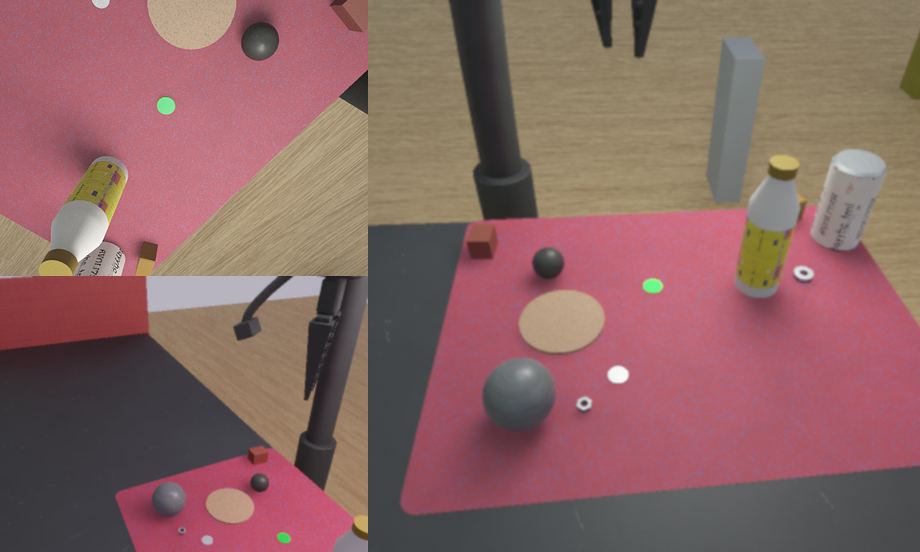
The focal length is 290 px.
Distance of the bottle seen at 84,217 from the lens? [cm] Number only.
28.8
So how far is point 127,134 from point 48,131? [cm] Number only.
10.6
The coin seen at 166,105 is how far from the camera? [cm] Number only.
36.5
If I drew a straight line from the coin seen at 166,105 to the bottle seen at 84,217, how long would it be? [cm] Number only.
16.2
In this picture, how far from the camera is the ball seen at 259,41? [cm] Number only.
29.4
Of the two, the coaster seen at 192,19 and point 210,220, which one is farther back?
point 210,220
